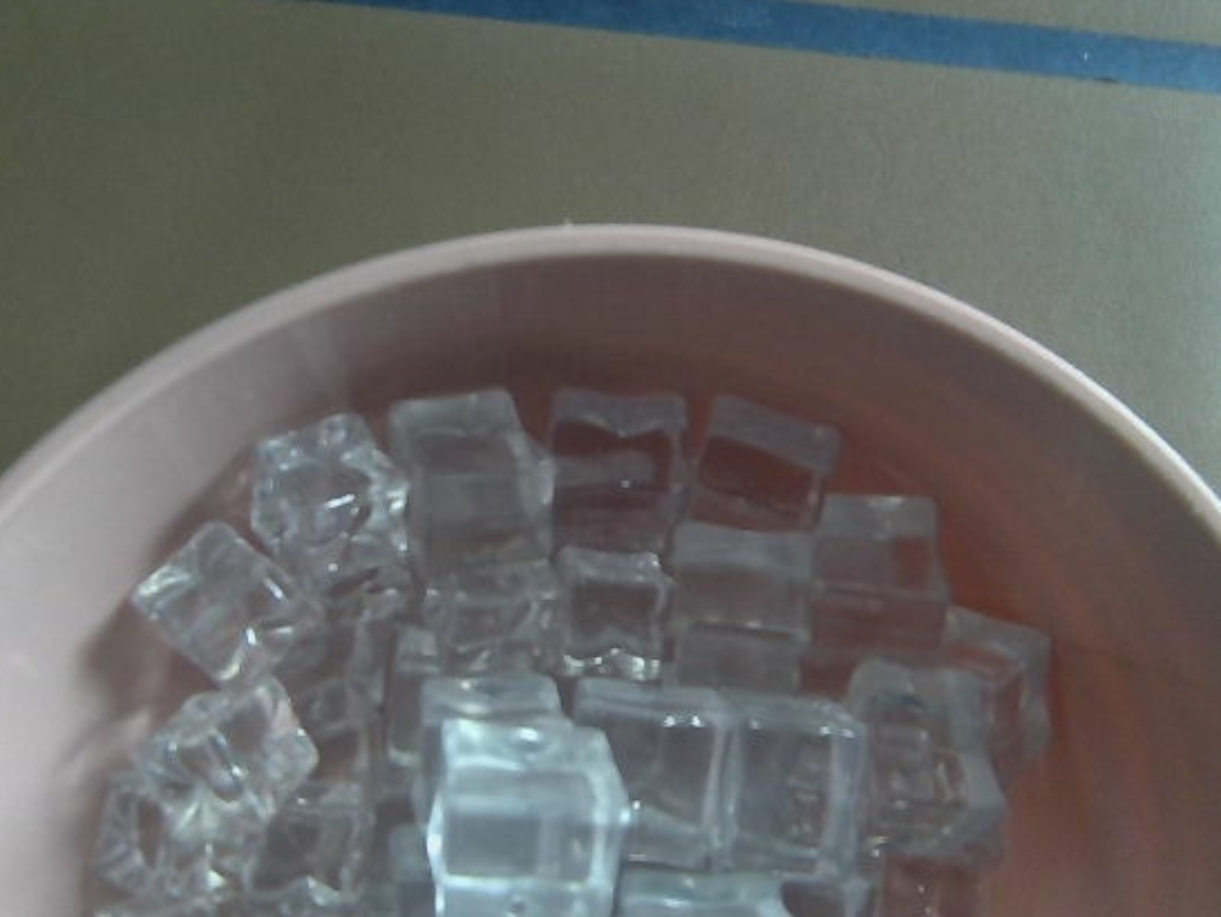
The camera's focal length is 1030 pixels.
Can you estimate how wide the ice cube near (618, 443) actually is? 0.022 meters.
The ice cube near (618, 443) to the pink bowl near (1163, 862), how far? 0.111 meters.
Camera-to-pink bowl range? 0.166 meters.
